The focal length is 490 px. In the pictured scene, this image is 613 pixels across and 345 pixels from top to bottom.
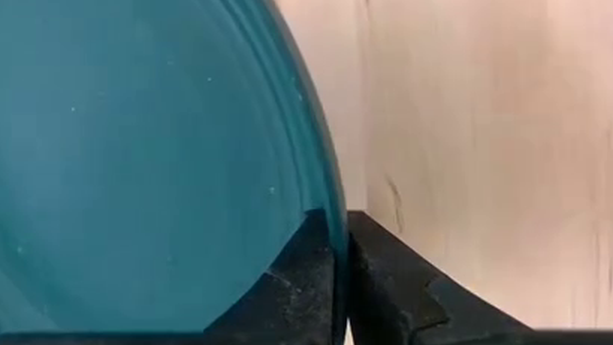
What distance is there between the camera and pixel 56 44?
131 millimetres

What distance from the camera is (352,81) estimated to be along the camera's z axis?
193mm

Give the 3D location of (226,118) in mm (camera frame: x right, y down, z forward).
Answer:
(-19, -13, 114)

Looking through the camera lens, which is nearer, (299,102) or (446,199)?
(299,102)

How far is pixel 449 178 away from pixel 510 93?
0.116ft

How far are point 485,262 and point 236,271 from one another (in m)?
0.087

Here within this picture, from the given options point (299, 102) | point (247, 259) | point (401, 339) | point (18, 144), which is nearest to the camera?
point (401, 339)

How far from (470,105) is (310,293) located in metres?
0.115

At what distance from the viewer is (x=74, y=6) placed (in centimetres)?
12.3

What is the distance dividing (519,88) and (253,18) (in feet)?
0.307

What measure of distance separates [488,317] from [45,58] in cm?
13.2

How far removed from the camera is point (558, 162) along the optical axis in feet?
0.480

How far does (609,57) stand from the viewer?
0.439 ft

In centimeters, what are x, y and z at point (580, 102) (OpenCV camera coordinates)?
(7.9, -2.0, 14.0)

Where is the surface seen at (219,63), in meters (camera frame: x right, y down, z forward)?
(-0.020, -0.025, 0.109)

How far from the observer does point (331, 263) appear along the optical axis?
81 mm

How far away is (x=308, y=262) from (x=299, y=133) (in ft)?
0.100

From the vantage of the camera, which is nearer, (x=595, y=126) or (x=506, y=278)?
(x=595, y=126)

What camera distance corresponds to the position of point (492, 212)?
0.162m

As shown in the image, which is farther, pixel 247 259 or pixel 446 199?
pixel 446 199

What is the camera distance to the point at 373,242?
8.8 centimetres

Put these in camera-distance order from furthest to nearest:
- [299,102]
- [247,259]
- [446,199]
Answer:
[446,199] > [247,259] > [299,102]

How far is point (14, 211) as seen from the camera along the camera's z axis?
0.160 m
